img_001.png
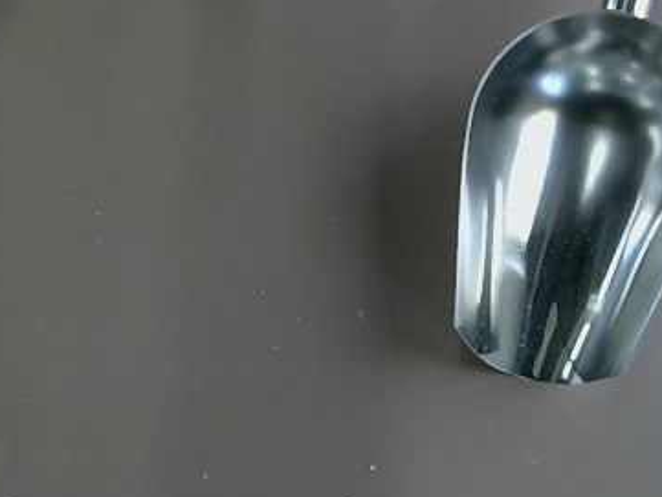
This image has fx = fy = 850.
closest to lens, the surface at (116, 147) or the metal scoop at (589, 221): metal scoop at (589, 221)
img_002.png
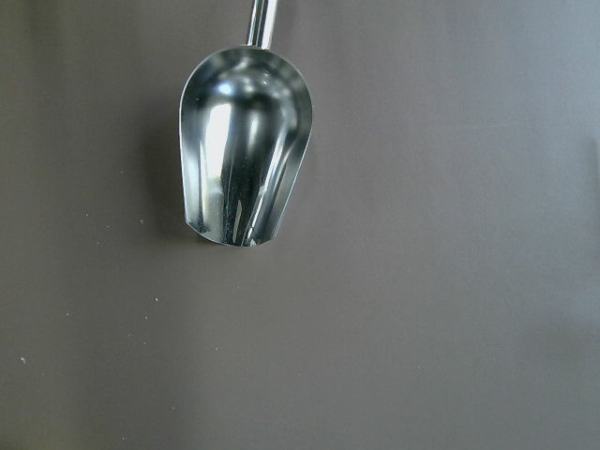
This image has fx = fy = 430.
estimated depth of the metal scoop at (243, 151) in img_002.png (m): 0.333
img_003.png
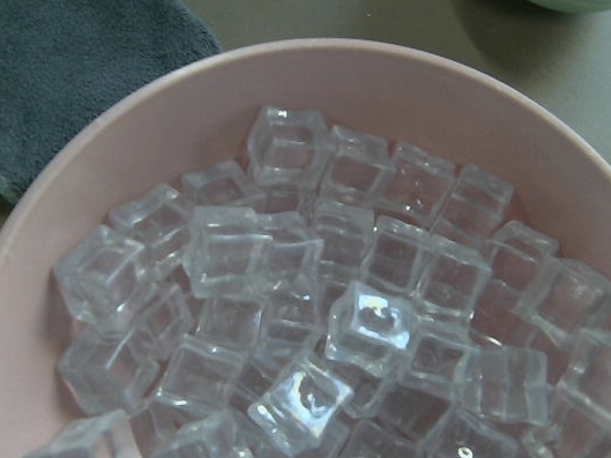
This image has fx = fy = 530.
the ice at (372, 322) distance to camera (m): 0.180
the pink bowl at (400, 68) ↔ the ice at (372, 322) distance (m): 0.086
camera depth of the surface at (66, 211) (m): 0.154
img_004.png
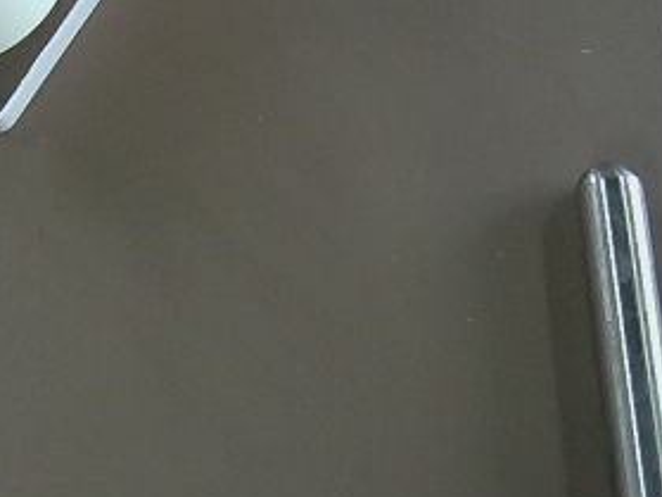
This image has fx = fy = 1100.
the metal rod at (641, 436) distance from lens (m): 0.378
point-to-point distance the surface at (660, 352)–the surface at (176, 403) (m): 0.169
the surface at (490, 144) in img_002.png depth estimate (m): 0.366
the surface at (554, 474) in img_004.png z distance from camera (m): 0.392
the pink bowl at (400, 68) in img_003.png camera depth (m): 0.180
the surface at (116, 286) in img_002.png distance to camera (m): 0.346
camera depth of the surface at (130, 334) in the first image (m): 0.377
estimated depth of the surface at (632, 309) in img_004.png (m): 0.384
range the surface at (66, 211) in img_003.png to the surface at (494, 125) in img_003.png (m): 0.140
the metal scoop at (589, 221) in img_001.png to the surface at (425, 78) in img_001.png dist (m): 0.098
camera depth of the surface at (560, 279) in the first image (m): 0.331
